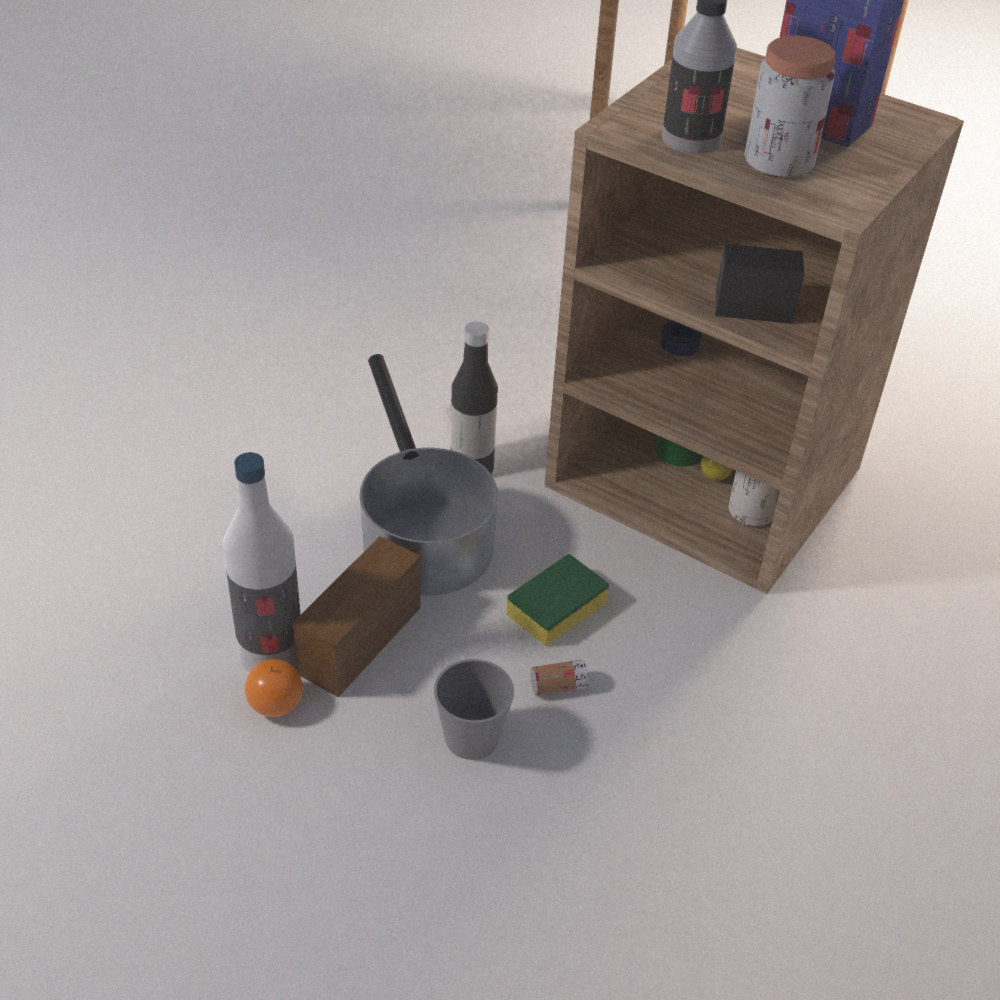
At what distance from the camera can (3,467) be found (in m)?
1.809

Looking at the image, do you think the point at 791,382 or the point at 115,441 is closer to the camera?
the point at 791,382

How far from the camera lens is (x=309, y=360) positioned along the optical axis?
6.563ft

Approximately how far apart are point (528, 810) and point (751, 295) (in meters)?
0.609

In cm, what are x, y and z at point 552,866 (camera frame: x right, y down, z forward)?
(5.4, 37.9, 140.7)

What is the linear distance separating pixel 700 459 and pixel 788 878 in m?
0.628

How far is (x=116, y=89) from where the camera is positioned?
257.3 centimetres

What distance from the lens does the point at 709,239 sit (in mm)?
1630

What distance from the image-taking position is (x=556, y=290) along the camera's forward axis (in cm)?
215.5

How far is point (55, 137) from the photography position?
243.5cm

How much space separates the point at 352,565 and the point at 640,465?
18.16 inches

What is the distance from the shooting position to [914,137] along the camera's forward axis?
148.3cm

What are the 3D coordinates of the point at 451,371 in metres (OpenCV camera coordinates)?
(-0.071, -0.188, 1.995)

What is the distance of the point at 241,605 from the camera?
149.4 cm

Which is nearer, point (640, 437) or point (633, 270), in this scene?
point (633, 270)

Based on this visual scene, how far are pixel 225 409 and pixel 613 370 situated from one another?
0.566 meters

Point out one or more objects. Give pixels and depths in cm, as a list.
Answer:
- block [357, 616]: 152.3 cm
- pot [429, 503]: 178.6 cm

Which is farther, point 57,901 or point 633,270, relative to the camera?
point 633,270
